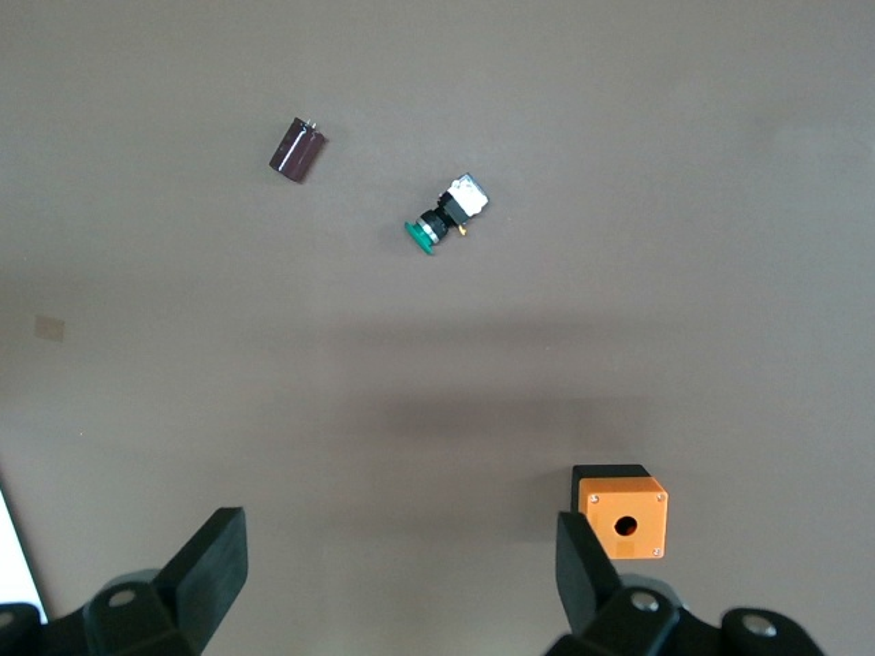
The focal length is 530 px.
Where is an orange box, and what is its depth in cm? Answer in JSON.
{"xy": [622, 513], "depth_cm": 50.4}
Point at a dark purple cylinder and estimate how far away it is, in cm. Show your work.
Location: (297, 148)
Opposite edges: (284, 175), (313, 124)
Size in the image = sqrt((313 - 284)^2 + (175 - 124)^2) = 59 px
Real size: about 5.3 cm
Distance = focal length * real size / size in the image = 530 * 5.3 / 59 = 47.6 cm
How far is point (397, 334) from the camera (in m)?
0.54
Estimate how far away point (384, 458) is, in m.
0.56
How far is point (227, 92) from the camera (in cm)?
49.5
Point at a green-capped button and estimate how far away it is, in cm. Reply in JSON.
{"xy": [445, 216], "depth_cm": 49.4}
